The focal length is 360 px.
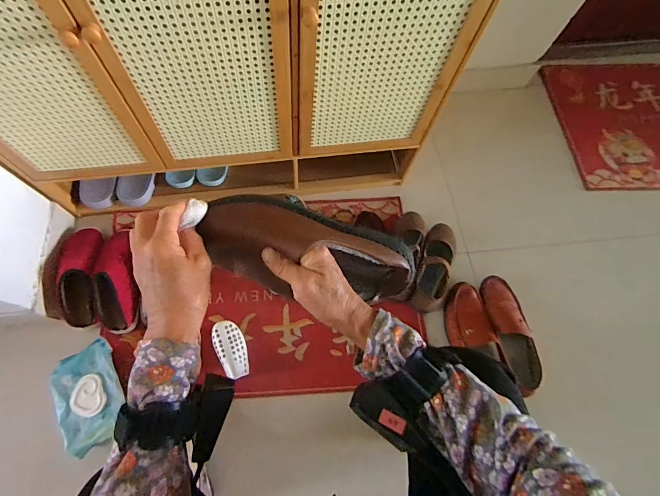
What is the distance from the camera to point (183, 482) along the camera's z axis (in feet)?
1.028

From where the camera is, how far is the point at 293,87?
23.80 inches

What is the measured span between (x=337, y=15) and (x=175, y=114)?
1.095 ft

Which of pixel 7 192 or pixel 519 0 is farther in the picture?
pixel 519 0

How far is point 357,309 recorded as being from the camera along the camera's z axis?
1.161ft

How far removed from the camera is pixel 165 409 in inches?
11.86

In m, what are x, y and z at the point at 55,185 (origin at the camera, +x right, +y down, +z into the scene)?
(-0.686, -0.155, 0.826)

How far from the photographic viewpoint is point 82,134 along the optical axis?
64.0 centimetres

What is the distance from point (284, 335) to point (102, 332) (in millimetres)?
420

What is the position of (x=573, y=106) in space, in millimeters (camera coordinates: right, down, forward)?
(781, -462, 1188)

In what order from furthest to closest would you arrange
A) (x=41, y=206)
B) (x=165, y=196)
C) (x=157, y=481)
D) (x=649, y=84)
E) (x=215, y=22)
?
(x=649, y=84)
(x=165, y=196)
(x=41, y=206)
(x=215, y=22)
(x=157, y=481)

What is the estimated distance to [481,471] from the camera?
1.100 ft

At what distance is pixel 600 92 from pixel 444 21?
0.976 m

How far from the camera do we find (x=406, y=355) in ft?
1.144

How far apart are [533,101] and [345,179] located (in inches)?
28.07

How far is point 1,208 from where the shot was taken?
672 mm

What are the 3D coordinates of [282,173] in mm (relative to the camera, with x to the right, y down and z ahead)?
(-134, -204, 950)

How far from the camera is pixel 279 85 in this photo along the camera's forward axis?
23.46 inches

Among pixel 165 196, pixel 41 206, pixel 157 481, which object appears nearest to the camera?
pixel 157 481

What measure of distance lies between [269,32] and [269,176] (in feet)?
1.580

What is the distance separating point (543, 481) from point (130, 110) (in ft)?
2.358

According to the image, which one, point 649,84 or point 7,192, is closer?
point 7,192

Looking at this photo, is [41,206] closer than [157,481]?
No
